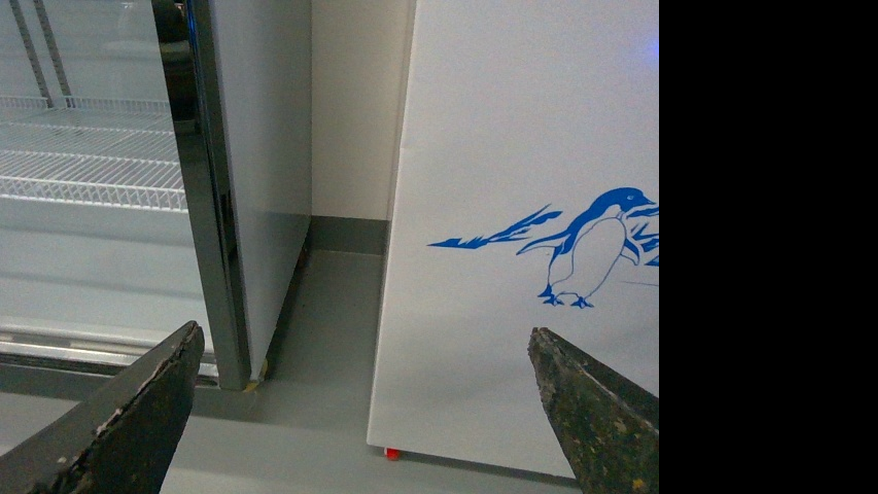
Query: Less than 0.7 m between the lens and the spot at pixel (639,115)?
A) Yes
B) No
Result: A)
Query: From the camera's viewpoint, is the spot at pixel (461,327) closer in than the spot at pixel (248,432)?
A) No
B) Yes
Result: B)
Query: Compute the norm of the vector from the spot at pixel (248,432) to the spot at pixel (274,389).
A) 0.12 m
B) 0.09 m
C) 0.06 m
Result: B)
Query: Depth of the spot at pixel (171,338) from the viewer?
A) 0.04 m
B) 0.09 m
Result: B)
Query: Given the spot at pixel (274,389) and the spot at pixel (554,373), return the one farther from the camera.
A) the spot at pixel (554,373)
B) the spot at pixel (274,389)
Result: B)
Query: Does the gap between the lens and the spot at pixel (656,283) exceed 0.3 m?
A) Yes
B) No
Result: A)
